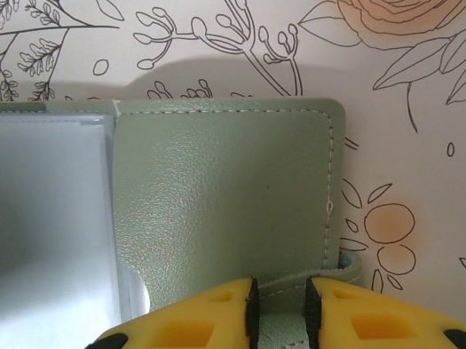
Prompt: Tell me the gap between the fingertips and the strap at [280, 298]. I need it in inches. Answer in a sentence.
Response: Measured at the fingertips, my distance to the strap at [280, 298] is 0.1 in.

